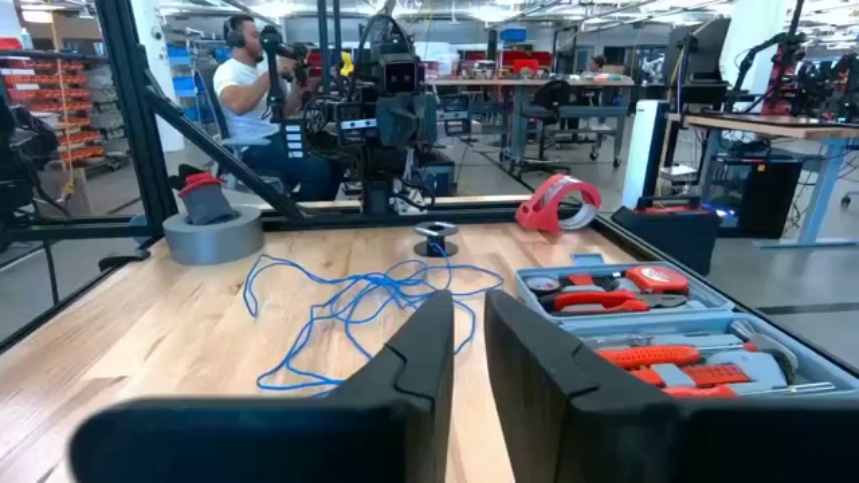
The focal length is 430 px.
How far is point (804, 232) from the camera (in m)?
2.92
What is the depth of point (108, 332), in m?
0.45
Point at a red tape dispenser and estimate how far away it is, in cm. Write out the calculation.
Location: (538, 209)
Endpoints: (538, 230), (586, 182)
Apparent span = √((586 − 538)² + (230 − 182)²) = 68 px
True span ≈ 11.1 cm
Depth = focal length × true span ÷ apparent span = 430 × 11.1 ÷ 68 = 70.2 cm
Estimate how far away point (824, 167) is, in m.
2.79
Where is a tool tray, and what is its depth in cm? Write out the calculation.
Location: (705, 302)
Endpoints: (517, 289), (712, 289)
Apparent span = 712 − 517 = 195 px
True span ≈ 21.7 cm
Depth = focal length × true span ÷ apparent span = 430 × 21.7 ÷ 195 = 47.9 cm
